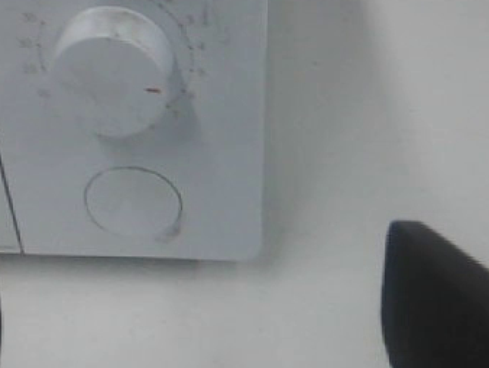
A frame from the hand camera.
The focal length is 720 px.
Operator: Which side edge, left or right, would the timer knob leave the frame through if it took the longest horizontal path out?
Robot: right
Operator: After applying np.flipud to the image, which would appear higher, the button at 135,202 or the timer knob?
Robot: the button
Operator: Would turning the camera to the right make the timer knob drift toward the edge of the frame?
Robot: yes
